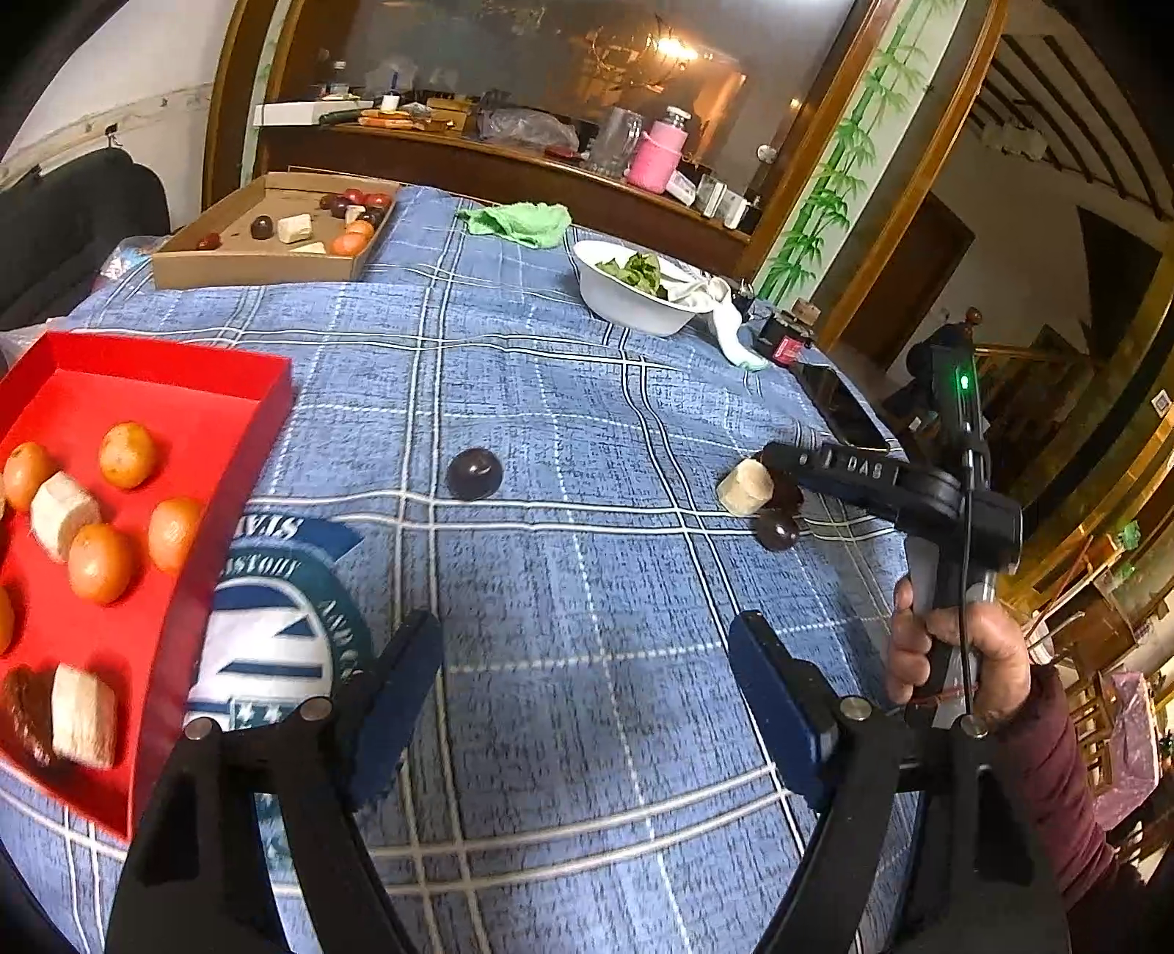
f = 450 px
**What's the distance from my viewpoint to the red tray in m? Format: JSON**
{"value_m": 0.188}

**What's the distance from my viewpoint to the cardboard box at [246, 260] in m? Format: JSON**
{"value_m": 0.244}

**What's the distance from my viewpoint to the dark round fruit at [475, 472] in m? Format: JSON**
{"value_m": 0.211}

